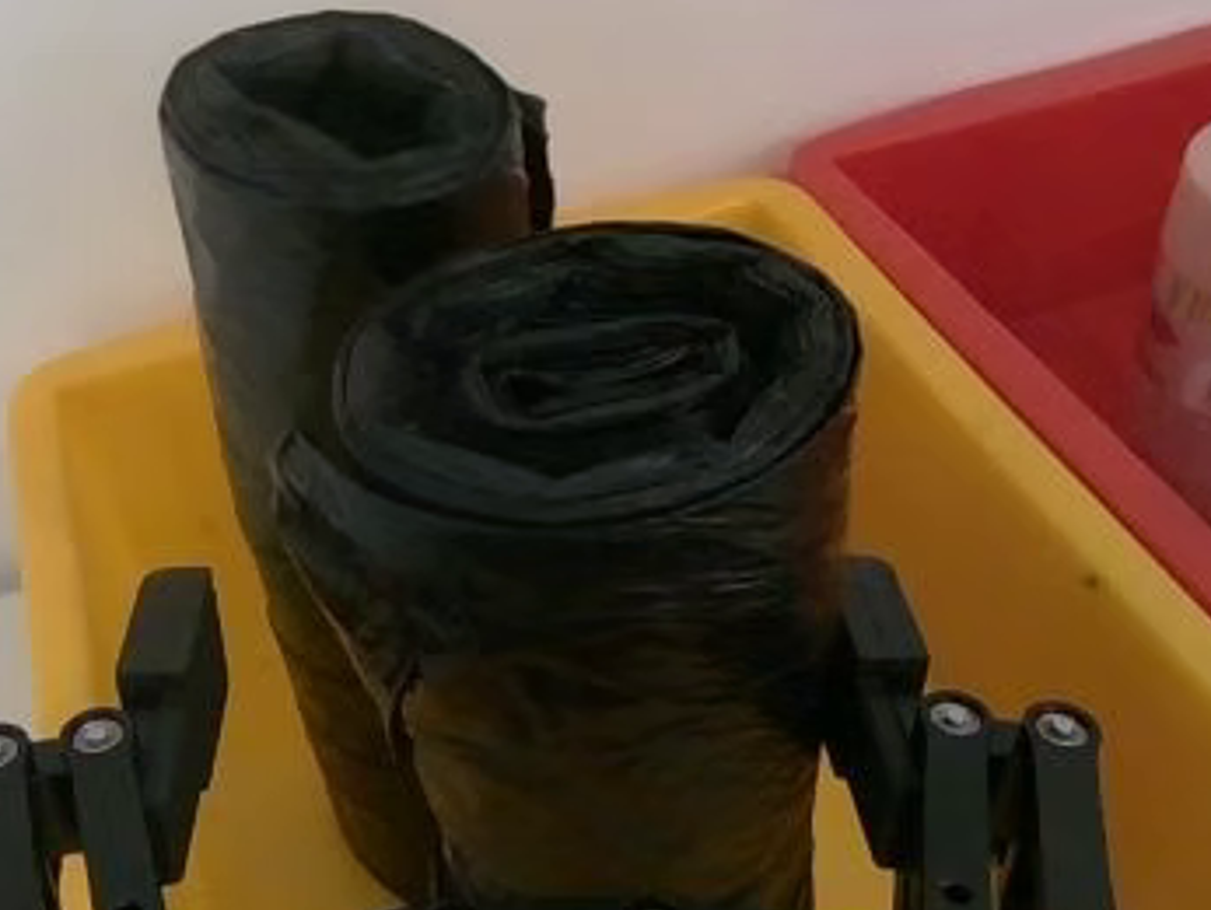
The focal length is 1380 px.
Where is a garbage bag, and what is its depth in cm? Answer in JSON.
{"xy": [561, 505], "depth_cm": 12.9}
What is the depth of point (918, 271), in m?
0.29
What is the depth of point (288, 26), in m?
0.18
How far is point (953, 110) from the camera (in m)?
0.33
